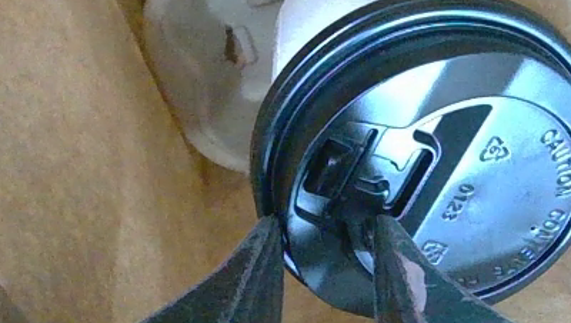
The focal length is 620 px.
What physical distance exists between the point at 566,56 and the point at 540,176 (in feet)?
0.091

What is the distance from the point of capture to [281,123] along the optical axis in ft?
0.444

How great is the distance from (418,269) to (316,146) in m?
0.036

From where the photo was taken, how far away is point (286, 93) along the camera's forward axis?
0.440ft

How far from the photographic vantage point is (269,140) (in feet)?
0.448

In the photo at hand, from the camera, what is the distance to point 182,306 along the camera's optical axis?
0.092 meters

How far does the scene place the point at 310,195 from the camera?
134mm

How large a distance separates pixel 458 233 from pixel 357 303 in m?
0.030

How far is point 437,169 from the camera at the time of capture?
0.135 m

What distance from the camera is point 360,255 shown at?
14.3 cm

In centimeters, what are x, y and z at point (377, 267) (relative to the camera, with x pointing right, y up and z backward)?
(1.9, -2.1, -12.4)

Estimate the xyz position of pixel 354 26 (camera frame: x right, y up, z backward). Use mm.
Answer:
(15, 28, -129)

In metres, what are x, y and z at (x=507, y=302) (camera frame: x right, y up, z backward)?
(0.064, -0.040, -0.172)

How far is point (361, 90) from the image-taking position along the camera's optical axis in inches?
4.90

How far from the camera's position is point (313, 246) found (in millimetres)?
141
